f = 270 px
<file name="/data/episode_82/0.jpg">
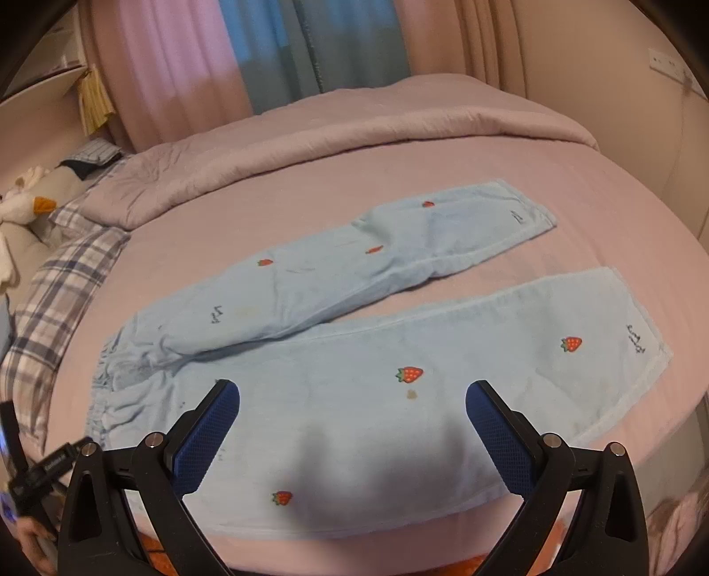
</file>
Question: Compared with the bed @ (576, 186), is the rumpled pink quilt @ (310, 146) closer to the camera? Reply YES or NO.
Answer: NO.

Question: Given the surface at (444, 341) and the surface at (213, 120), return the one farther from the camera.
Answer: The farther one is the surface at (213, 120).

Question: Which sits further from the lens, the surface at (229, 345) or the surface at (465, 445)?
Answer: The surface at (229, 345), it's more distant.

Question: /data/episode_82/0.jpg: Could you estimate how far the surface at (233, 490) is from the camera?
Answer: Depth: 6.6 inches.

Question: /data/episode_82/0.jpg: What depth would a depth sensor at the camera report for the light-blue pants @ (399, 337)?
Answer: About 9.3 inches.

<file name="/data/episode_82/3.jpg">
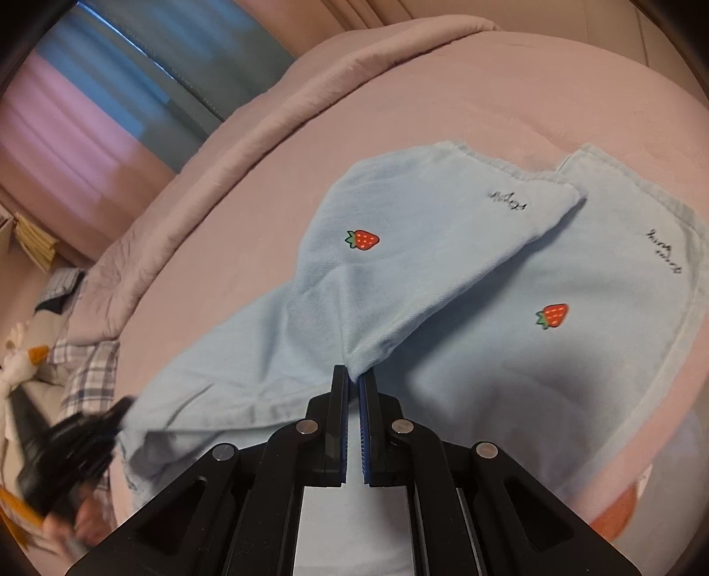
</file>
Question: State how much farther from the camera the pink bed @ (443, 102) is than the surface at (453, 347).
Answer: About 5.0 inches.

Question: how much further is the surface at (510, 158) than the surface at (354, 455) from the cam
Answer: Around 1.5 inches deeper.

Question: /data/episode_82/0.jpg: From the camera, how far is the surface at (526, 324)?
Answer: Depth: 8.4 inches.

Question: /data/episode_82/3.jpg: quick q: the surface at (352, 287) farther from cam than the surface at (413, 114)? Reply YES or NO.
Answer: NO.

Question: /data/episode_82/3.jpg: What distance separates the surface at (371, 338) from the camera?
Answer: 5.1 inches, roughly.

